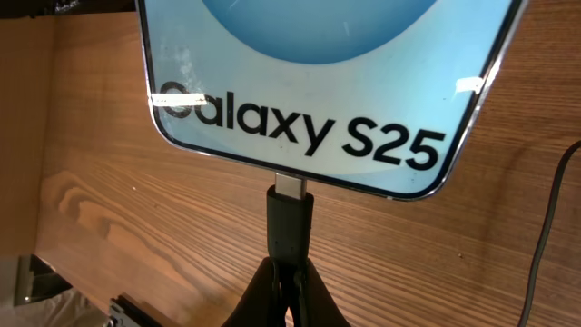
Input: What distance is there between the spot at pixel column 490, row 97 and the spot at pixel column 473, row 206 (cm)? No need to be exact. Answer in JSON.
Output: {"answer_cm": 9}
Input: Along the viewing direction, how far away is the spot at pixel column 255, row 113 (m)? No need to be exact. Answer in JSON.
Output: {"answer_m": 0.07}
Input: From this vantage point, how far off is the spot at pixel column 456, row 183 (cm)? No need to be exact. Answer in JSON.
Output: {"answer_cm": 26}
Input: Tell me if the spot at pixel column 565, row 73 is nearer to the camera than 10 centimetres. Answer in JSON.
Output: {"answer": false}
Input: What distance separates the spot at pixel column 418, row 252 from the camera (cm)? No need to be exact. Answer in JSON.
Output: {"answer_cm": 27}
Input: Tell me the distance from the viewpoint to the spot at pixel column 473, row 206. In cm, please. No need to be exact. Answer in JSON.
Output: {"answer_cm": 25}
